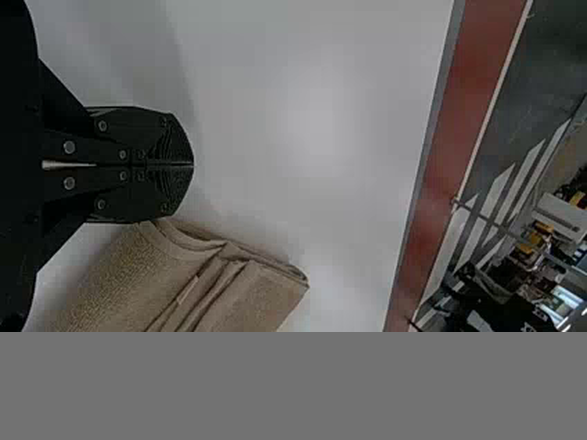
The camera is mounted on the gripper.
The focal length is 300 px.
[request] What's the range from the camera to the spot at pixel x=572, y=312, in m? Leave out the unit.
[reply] 7.05
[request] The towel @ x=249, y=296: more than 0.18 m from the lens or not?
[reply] Yes.
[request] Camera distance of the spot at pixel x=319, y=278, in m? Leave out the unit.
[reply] 0.46
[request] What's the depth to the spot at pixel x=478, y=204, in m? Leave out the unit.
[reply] 3.97
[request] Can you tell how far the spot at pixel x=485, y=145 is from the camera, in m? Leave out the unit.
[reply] 3.05
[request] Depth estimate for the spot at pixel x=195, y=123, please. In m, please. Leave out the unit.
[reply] 0.22
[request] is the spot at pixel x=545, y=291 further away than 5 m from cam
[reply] Yes.
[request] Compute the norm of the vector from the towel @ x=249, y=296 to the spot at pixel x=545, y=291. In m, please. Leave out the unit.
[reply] 10.06
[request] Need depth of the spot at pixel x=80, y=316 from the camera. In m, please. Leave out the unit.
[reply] 0.22
